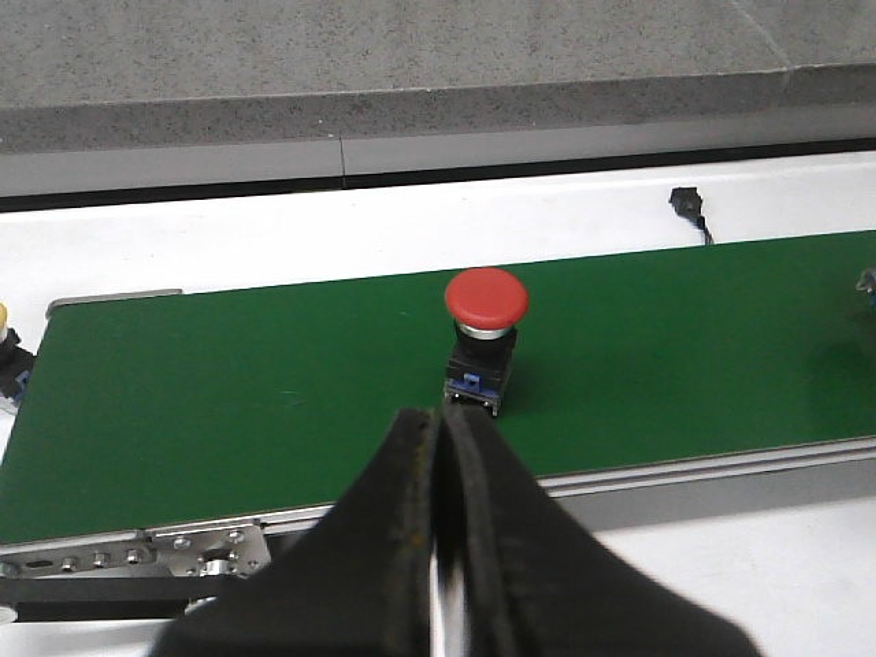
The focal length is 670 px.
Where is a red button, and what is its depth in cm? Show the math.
Pixel: (487, 300)
Opposite edges: (445, 299), (527, 299)
Size in the image = 527 - 445 = 82 px
Physical size: about 3.7 cm
Depth = focal length * physical size / size in the image = 670 * 3.7 / 82 = 30.2 cm
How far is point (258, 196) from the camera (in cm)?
58.2
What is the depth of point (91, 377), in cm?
36.8
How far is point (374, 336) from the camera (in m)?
0.39
